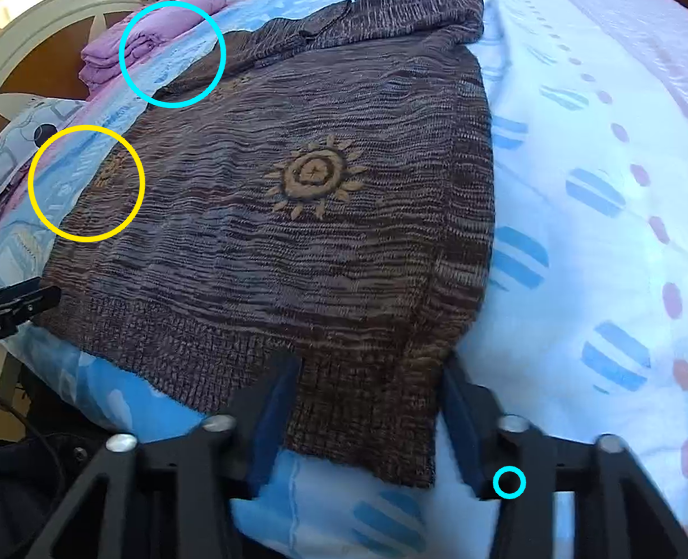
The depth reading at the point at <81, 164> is 0.375 m.
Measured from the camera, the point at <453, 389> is 0.091 m away.
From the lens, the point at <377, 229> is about 0.145 m away.
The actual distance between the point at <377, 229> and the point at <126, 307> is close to 0.153 m.
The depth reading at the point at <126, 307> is 0.177 m.
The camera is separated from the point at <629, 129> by 0.129 m.
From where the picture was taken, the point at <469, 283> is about 0.121 m away.
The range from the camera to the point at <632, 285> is 0.099 m.
